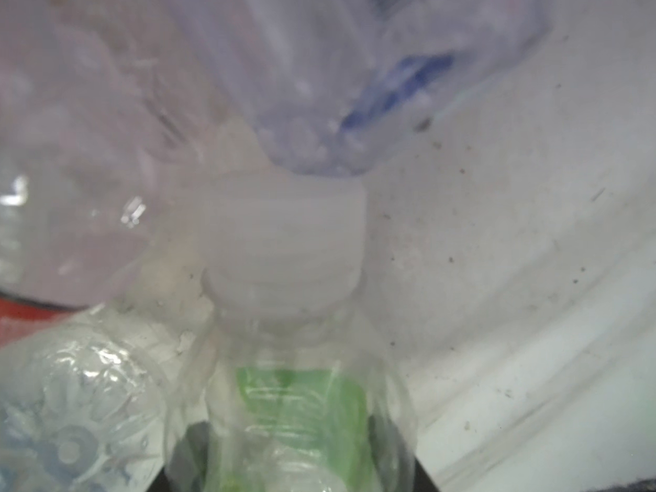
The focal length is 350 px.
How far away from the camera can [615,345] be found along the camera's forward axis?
12.0cm

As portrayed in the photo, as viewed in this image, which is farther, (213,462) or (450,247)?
(450,247)

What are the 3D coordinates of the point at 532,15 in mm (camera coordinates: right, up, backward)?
(46, 50, -86)

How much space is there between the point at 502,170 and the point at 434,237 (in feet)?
0.077

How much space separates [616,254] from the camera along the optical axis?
4.27 inches

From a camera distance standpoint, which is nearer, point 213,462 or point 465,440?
point 213,462

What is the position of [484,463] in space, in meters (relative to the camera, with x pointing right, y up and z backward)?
(0.055, -0.073, -0.137)

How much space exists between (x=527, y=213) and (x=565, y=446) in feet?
0.277

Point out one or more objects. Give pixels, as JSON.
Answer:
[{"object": "green-label bottle", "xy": [297, 393]}]

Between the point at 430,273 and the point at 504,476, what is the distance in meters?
0.085

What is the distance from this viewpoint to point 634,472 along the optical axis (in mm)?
140

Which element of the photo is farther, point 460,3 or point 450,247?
point 450,247

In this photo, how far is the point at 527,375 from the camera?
12.3 cm

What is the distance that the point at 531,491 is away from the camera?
0.143 m

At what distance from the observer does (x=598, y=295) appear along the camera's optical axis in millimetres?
113

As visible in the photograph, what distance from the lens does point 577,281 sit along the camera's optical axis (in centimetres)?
11.1

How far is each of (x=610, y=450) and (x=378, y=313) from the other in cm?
9.6

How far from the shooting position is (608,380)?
0.409 feet
